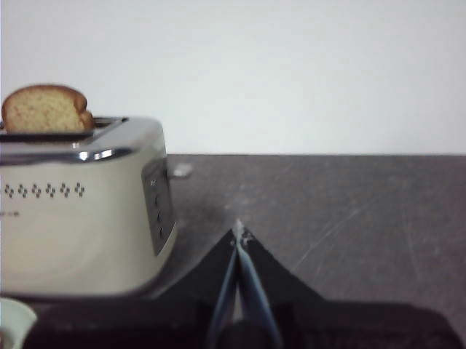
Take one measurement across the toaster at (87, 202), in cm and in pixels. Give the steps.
Real span ≈ 17.4 cm
Edges: (87, 132), (89, 295)
Span in the image = √((89 − 87)² + (295 − 132)²) = 163 px
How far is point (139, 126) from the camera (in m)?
0.366
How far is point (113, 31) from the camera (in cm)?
72.1
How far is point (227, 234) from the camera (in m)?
0.121
